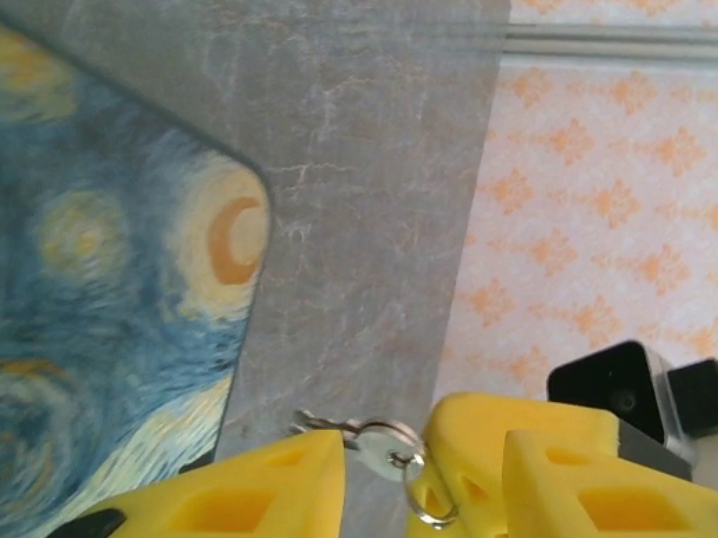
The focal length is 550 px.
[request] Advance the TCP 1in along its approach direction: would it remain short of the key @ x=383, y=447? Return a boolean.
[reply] False
